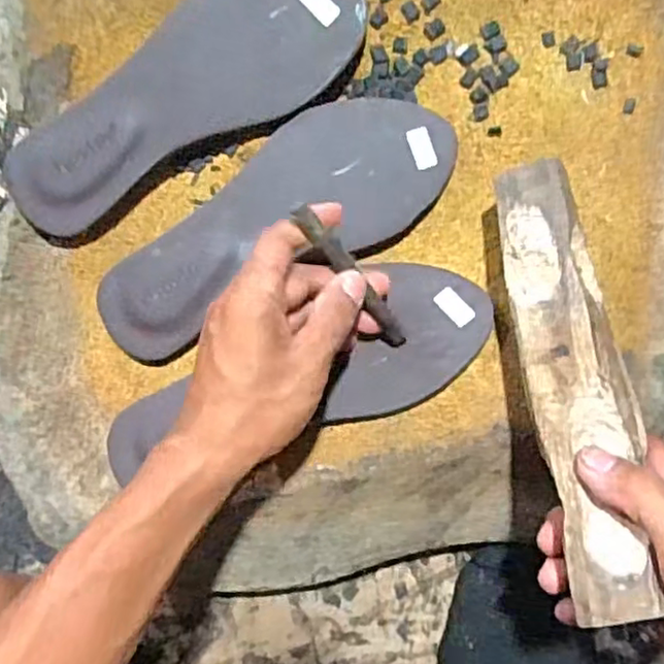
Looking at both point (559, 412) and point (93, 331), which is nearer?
point (559, 412)

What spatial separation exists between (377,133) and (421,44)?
0.07 metres

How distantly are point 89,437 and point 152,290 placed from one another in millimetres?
102

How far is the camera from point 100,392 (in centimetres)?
43.4

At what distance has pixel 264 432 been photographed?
0.33 m

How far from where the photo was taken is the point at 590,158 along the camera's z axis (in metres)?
0.42

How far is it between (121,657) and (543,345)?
25.1cm

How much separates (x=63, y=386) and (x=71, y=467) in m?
0.05

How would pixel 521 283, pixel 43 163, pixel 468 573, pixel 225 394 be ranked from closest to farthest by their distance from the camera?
pixel 225 394, pixel 521 283, pixel 43 163, pixel 468 573

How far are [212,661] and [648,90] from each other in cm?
47.8

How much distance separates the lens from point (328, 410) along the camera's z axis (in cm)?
40.3

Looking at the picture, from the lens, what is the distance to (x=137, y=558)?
30.1 centimetres

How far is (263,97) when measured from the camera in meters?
0.42

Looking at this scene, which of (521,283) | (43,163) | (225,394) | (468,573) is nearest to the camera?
(225,394)

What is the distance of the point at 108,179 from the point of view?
421 millimetres

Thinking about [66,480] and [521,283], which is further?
[66,480]

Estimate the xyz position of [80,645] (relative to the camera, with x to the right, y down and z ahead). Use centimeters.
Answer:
(-10.6, 13.2, 28.5)

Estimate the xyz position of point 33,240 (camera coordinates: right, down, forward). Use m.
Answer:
(-0.192, -0.059, 0.436)

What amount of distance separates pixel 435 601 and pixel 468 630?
33 millimetres

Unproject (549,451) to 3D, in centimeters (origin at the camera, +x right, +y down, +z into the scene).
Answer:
(10.9, 6.0, 34.2)

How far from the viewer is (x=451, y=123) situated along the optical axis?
43.2 centimetres

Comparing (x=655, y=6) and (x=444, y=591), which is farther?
(x=444, y=591)

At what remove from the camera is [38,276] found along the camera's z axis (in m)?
0.44
